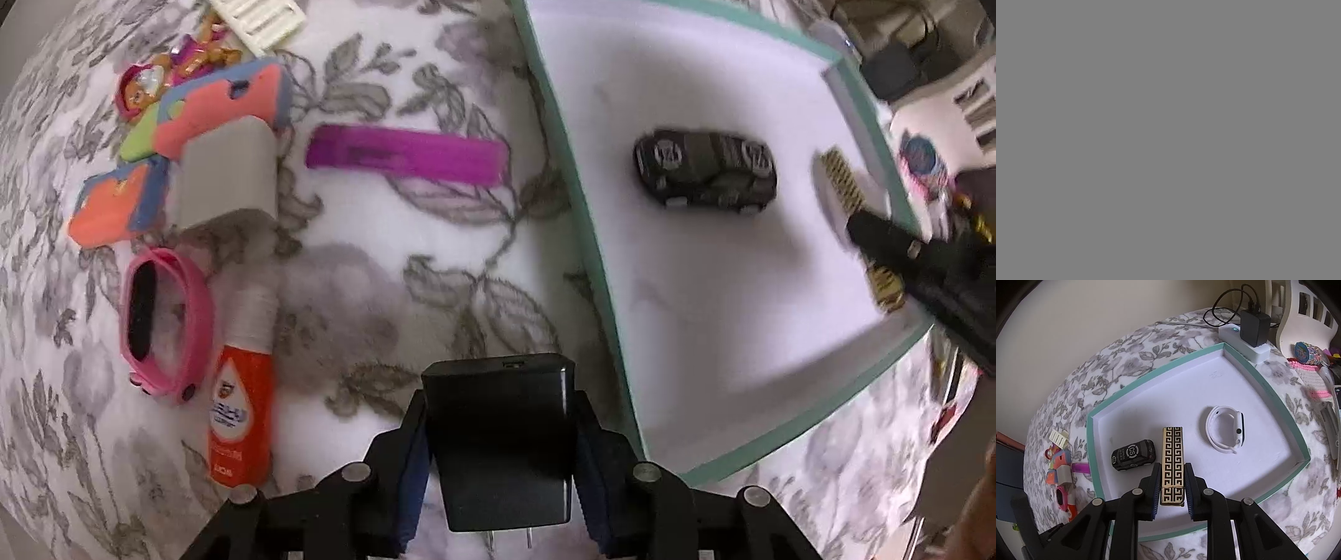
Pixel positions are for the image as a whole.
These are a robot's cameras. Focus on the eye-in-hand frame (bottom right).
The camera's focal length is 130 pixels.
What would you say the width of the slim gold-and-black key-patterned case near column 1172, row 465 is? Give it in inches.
My estimate is 0.8 inches.

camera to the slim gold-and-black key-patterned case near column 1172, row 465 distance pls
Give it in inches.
Close to 4.7 inches.

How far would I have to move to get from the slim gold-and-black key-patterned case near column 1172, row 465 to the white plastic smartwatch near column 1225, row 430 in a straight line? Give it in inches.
Best guess: 3.7 inches.

